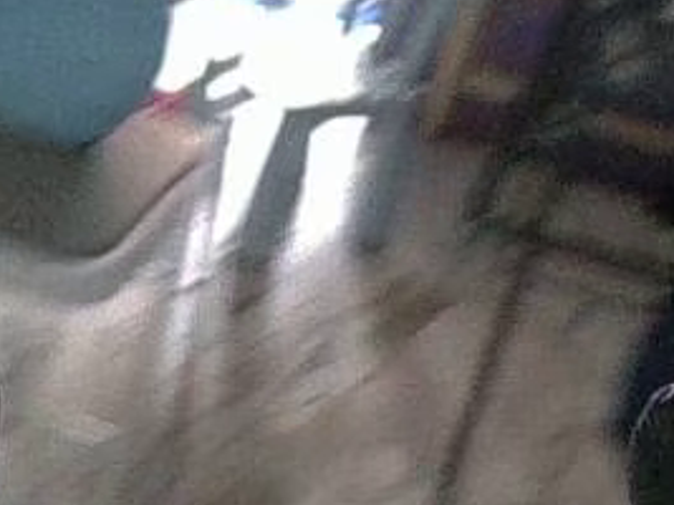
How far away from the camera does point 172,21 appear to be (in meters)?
0.96

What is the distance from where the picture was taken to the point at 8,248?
2.703 feet

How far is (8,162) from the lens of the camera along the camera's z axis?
0.91 metres

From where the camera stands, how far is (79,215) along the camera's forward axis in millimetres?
876

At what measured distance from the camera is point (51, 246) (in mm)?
835

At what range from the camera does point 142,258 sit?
878 millimetres
